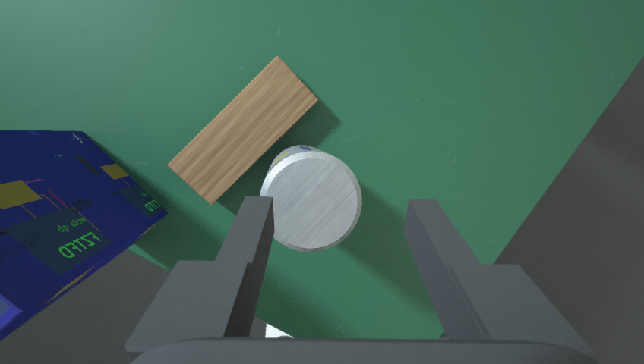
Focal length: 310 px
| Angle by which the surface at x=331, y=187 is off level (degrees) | 0 |
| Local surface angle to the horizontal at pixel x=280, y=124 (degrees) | 0 |
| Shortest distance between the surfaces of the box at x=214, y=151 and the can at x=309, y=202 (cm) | 1 |
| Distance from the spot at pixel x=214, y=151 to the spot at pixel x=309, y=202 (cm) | 13 |
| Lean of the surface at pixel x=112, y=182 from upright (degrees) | 0 |
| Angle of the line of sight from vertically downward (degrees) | 11 |
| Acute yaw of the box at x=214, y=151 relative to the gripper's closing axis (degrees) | 45 |
